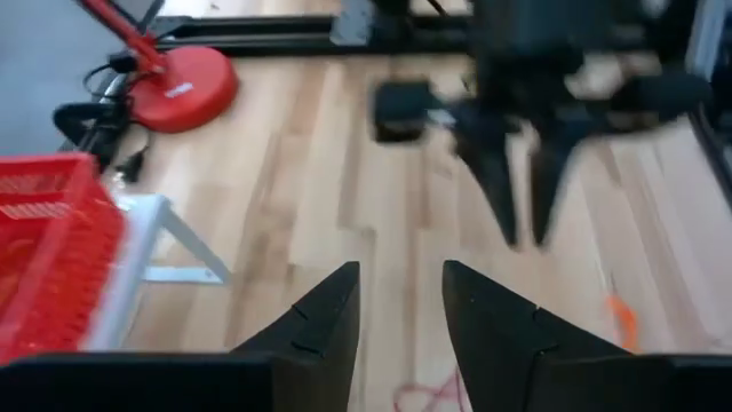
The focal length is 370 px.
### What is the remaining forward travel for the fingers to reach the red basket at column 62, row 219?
8.1 cm.

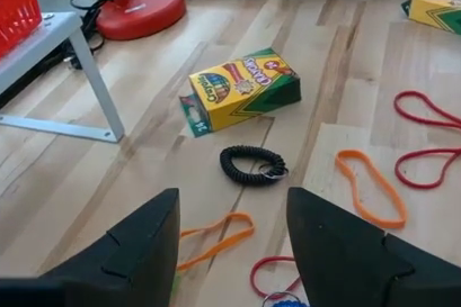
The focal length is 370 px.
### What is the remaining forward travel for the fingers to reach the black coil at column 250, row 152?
20.3 cm.

